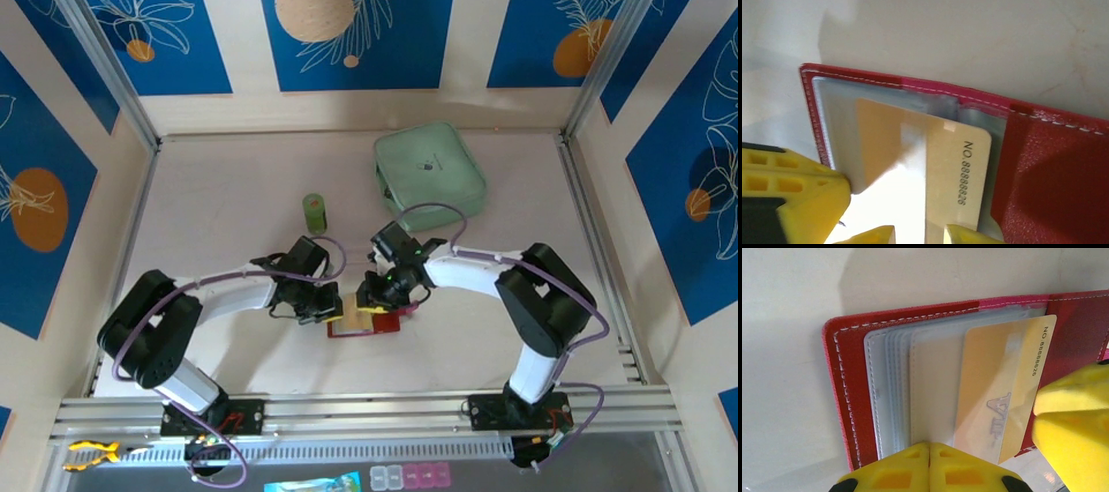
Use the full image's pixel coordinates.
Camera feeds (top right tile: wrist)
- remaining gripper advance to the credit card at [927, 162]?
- 9mm ahead.
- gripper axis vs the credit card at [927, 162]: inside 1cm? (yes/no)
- No.
